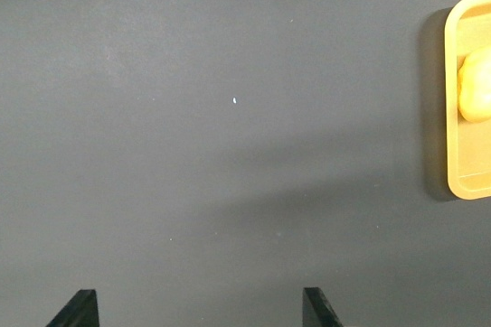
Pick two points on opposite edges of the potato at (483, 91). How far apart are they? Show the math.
True size ≈ 8.9 cm
Opposite edges: (483, 48), (483, 120)
Apparent size = 120 − 48 = 72 px
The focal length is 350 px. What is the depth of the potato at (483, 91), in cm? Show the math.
Distance from the camera = focal length × true size / apparent size = 350 × 8.9 / 72 = 43.3 cm
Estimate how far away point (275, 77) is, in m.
0.462
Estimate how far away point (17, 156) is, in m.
0.481
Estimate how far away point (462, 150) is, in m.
0.489
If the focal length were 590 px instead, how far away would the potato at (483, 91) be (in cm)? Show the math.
Distance from the camera = focal length × true size / apparent size = 590 × 8.9 / 72 = 72.9 cm
